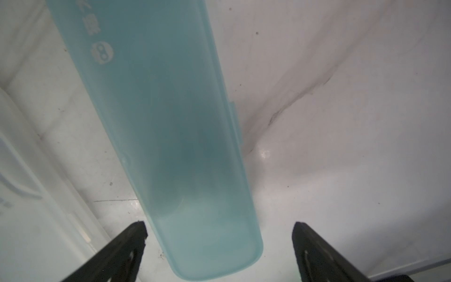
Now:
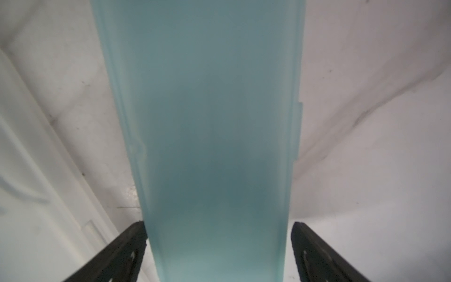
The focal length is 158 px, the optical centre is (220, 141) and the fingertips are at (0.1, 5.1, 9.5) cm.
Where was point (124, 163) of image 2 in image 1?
[95, 166]
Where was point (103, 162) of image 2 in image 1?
[80, 166]
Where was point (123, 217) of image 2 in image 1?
[99, 209]
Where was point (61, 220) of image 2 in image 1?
[53, 212]
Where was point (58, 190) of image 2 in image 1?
[48, 189]
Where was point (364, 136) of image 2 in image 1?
[279, 131]
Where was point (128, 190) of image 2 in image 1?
[101, 187]
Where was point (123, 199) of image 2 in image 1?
[98, 194]
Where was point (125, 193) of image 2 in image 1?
[99, 190]
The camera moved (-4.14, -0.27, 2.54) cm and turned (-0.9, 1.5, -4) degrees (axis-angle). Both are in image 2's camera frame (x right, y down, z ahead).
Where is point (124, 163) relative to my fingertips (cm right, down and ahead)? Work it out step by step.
Match in image 1: (95, 166)
Lens distortion: small
With the camera's turn undone = (95, 166) rotated by (0.9, -1.5, 4) degrees = (87, 155)
Parallax in x = 87 − 124 = -37 px
Pixels from centre = 87 − 220 = -133 px
Depth = (focal length × move right − pixels from centre × move ahead) / parallax = (158 × (-4.14) − (-133) × 2.54) / (-37) = (-654.12 − (-337.82)) / (-37) = -316.3 / (-37) = 8.5 cm
Right of the camera = (x − centre x) × depth / focal length = (124 − 220) × 8.5 / 158 = -5.2 cm
Down from the camera = (y − centre y) × depth / focal length = (163 − 141) × 8.5 / 158 = 1.2 cm
From the fingertips = (right, down, depth) − fingertips = (-5.2, 1.2, 8.5) − (0.1, 5.1, 9.5) = (-5.3, -3.9, -1.0) cm
Would closing now pinch that exact spot? no
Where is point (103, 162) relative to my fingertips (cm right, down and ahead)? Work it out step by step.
Match in image 1: (80, 166)
Lens distortion: small
With the camera's turn undone = (80, 166) rotated by (0.9, -1.5, 4) degrees = (71, 154)
Parallax in x = 71 − 103 = -32 px
Pixels from centre = 71 − 220 = -149 px
Depth = (focal length × move right − pixels from centre × move ahead) / parallax = (158 × (-4.14) − (-149) × 2.54) / (-32) = (-654.12 − (-378.46)) / (-32) = -275.66 / (-32) = 8.6 cm
Right of the camera = (x − centre x) × depth / focal length = (103 − 220) × 8.6 / 158 = -6.4 cm
Down from the camera = (y − centre y) × depth / focal length = (162 − 141) × 8.6 / 158 = 1.1 cm
From the fingertips = (right, down, depth) − fingertips = (-6.4, 1.1, 8.6) − (0.1, 5.1, 9.5) = (-6.5, -4.0, -0.9) cm
Would closing now pinch that exact spot? no
